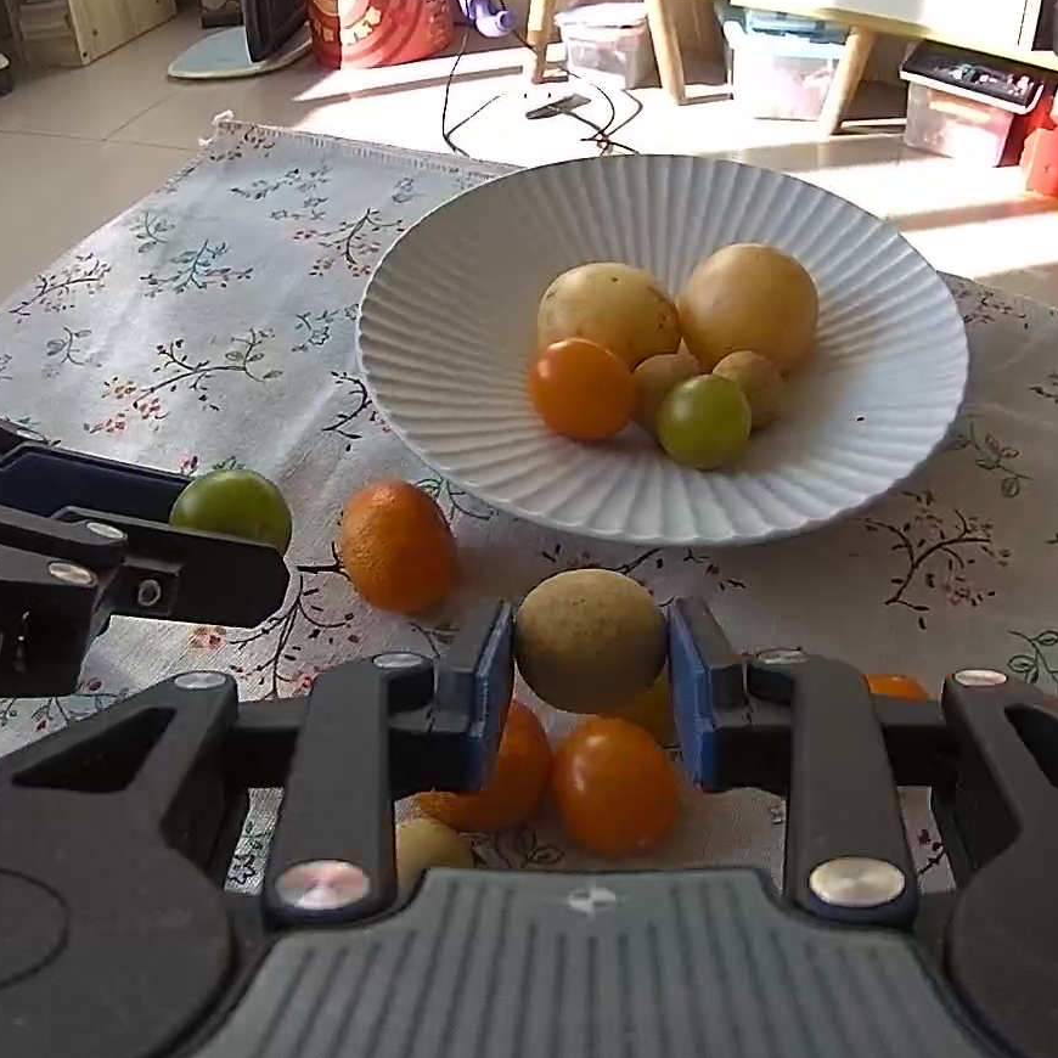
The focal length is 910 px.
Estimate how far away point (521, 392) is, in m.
0.309
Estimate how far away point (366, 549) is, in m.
0.243
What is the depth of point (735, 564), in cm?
26.6
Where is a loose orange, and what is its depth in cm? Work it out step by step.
Pixel: (398, 542)
Edges: (366, 486), (429, 613)
Size in the image = sqrt((429 - 366)**2 + (613 - 486)**2) = 142 px
Actual size ~ 4.1 cm
Distance from the camera = focal length * actual size / size in the image = 910 * 4.1 / 142 = 26.3 cm
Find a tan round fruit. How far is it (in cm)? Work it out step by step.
Pixel: (592, 637)
Edges: (591, 568), (591, 714)
Size in the image = 714 - 568 = 146 px
Actual size ~ 2.3 cm
Distance from the camera = focal length * actual size / size in the image = 910 * 2.3 / 146 = 14.3 cm
